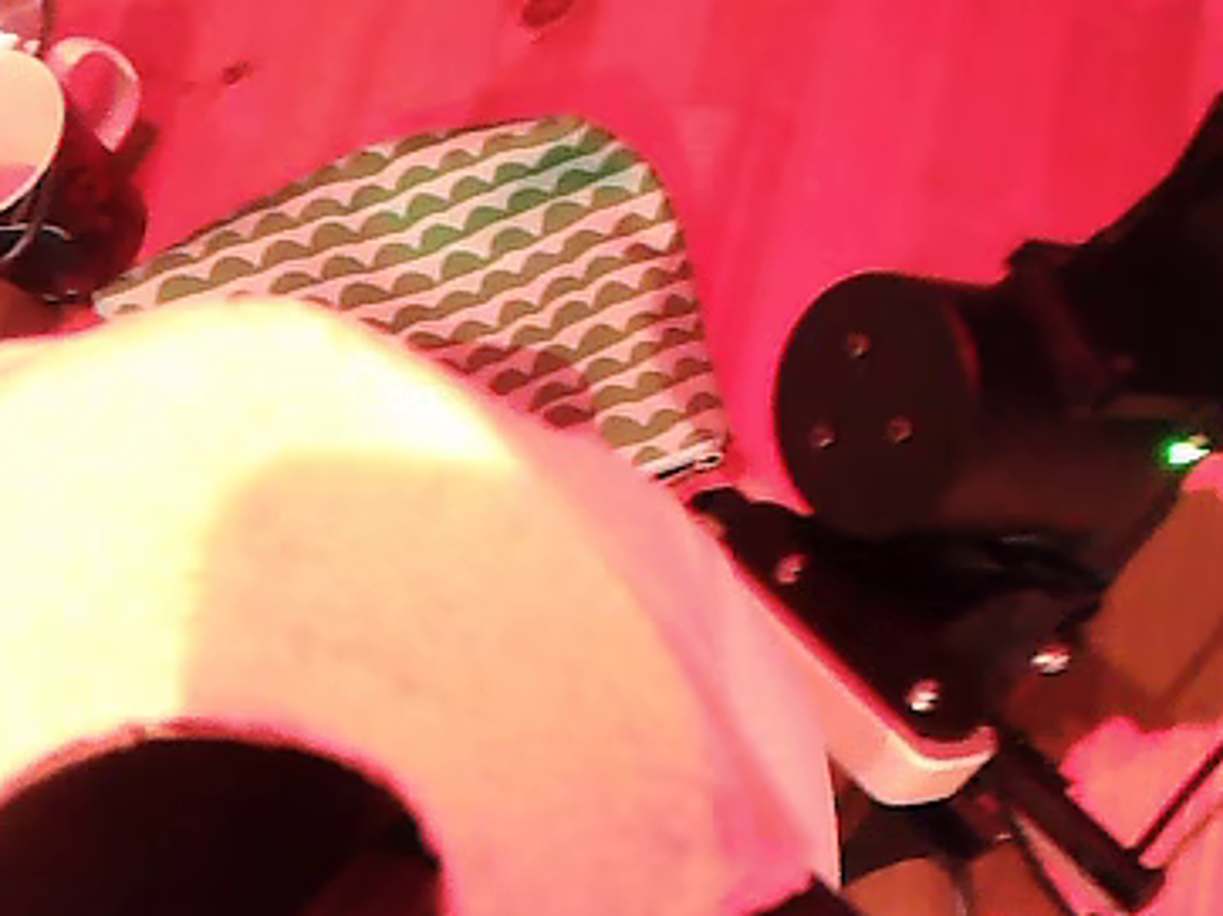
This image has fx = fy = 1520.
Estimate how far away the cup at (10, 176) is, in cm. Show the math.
Physical span ≈ 9.7 cm
Edges: (10, 38), (10, 282)
Apparent span = 282 − 38 = 244 px
Distance from the camera = focal length × physical span / apparent span = 1520 × 9.7 / 244 = 60.4 cm
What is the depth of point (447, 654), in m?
0.10
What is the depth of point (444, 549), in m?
0.10
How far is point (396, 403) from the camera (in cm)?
10.7
